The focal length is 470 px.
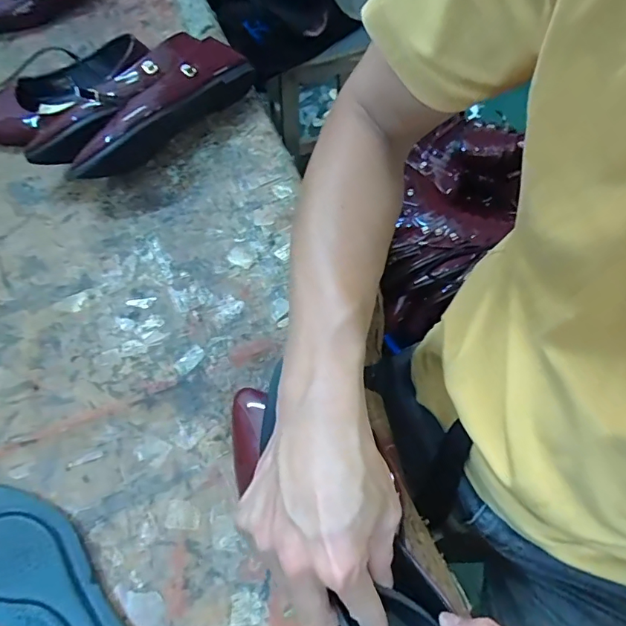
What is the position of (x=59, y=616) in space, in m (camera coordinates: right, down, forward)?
(-0.185, 0.221, 0.341)

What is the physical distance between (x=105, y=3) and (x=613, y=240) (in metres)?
0.788

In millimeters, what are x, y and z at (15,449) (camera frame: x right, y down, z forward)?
(-252, 115, 396)

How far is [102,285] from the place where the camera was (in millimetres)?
466

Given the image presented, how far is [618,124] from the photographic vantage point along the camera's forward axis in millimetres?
203

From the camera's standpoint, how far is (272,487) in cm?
27.9

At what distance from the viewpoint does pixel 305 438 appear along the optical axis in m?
0.278

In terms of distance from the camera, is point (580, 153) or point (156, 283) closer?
point (580, 153)

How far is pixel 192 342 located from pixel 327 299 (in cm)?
17.9

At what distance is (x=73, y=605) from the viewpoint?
34.5 centimetres

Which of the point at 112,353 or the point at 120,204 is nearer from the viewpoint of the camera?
the point at 112,353

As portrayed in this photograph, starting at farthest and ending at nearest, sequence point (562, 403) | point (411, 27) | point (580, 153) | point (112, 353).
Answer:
point (112, 353) → point (562, 403) → point (411, 27) → point (580, 153)

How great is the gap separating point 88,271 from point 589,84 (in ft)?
1.471

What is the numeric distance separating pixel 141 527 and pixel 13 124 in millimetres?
499

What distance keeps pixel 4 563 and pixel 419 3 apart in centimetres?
47.4

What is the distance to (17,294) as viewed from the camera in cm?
47.0

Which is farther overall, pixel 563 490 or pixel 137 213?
pixel 137 213

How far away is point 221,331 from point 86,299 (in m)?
0.144

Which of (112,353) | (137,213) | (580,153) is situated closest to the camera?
(580,153)

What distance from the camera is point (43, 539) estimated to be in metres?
0.366

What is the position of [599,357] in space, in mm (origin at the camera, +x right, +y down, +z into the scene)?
(168, 26, 275)

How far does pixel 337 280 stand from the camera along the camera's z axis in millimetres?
302

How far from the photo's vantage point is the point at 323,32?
0.876 metres
